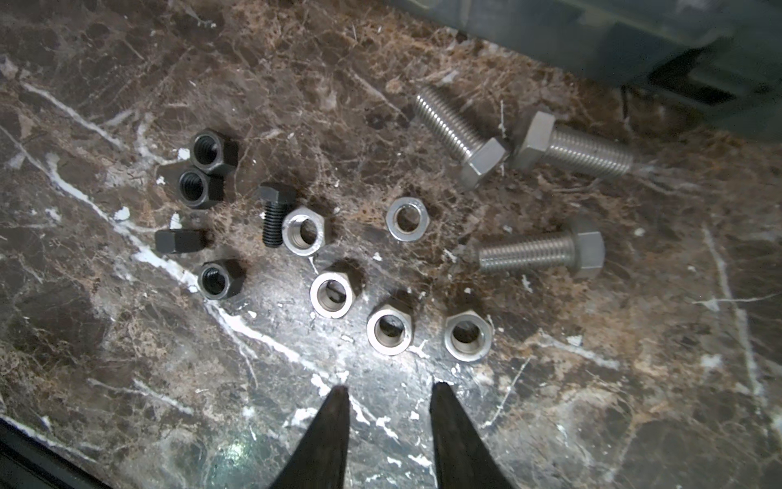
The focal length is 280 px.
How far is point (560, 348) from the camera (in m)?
0.143
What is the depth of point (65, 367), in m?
0.193
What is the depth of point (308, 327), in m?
0.163
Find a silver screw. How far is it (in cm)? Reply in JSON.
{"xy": [574, 248], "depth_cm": 12.0}
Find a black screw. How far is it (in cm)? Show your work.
Location: (278, 194)
Edge pixels: (277, 183), (277, 246)
Span in pixels = 246 - 183 = 63 px
Physical span: about 3.3 cm
Depth = focal length * physical span / span in pixels = 280 * 3.3 / 63 = 14.7 cm
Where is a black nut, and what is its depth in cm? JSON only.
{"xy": [221, 274], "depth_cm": 16.6}
